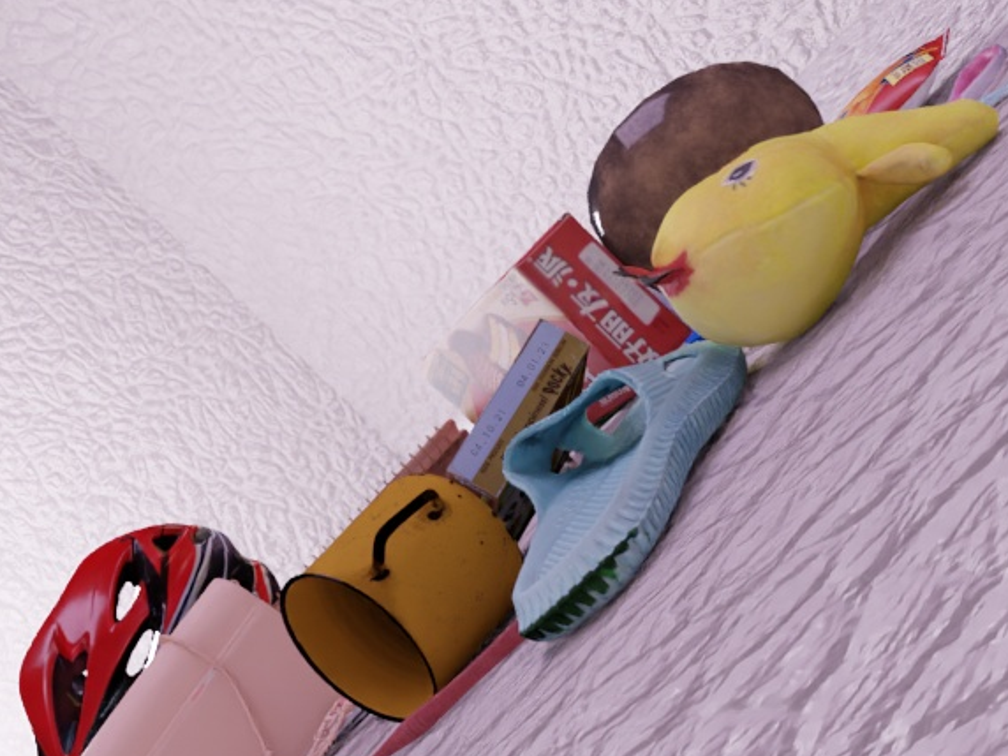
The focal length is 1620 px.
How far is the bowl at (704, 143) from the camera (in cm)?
102.1
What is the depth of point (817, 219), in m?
0.78
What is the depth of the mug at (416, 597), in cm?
85.4
